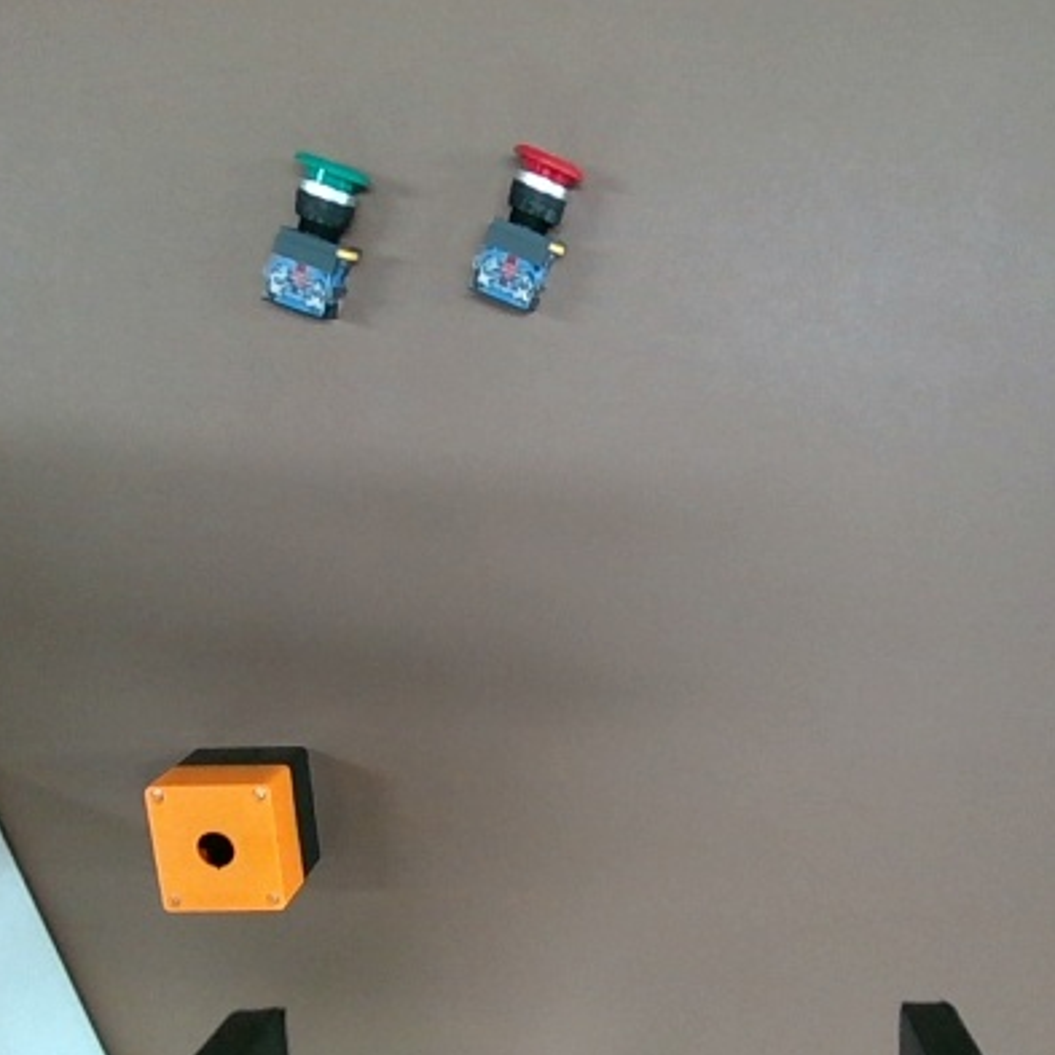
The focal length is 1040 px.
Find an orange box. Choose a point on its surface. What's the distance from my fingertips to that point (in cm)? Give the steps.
Where the fingertips would meet: at (595, 1024), depth ≈ 16.4 cm
Orange box: at (232, 814), depth ≈ 58.2 cm
Forward = object depth - fingertip depth = 58.2 - 16.4 = 41.8 cm
Right of the fingertips ≈ -23.2 cm
Down from the fingertips ≈ 3.5 cm
Total distance = √(forward² + right² + down²) = √(41.8² + (-23.2)² + 3.5²) = 47.9 cm
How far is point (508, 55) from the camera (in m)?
0.542
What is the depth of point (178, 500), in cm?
60.1
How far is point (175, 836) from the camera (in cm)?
58.6
